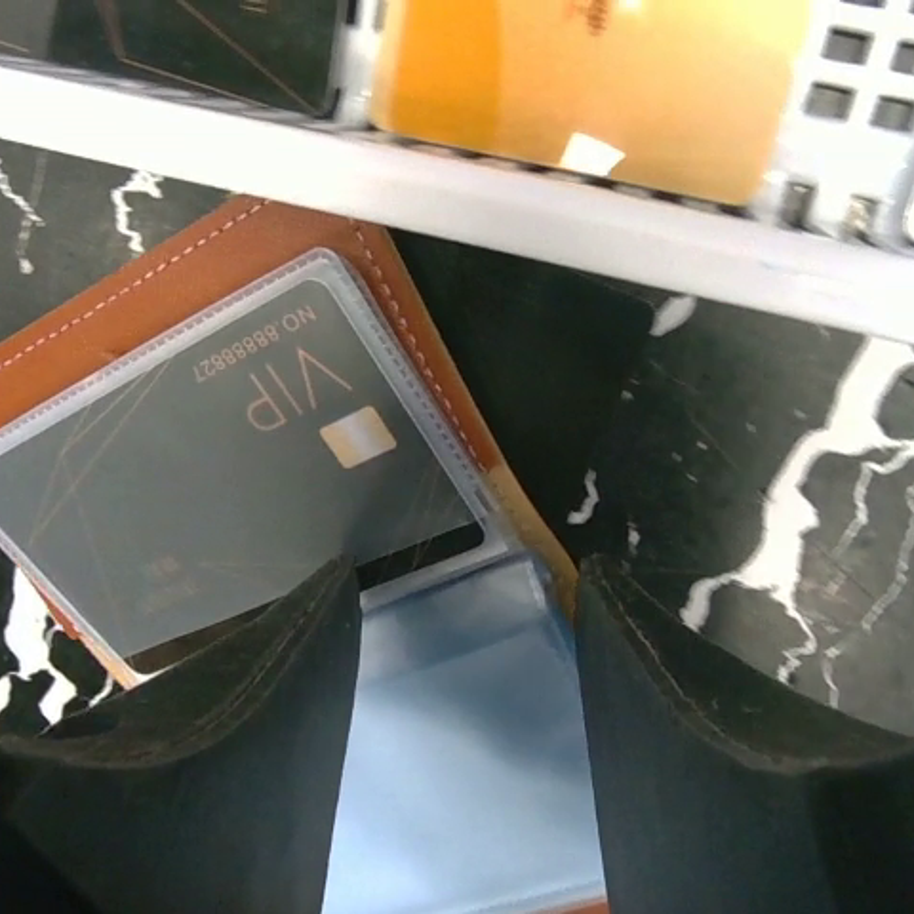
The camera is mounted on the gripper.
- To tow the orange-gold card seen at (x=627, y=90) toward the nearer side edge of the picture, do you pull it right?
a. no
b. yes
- b
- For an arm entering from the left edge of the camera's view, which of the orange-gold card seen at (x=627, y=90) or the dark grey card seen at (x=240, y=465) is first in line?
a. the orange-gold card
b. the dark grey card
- b
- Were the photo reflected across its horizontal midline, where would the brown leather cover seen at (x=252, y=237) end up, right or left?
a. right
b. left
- b
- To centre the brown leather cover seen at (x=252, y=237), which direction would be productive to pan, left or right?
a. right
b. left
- b
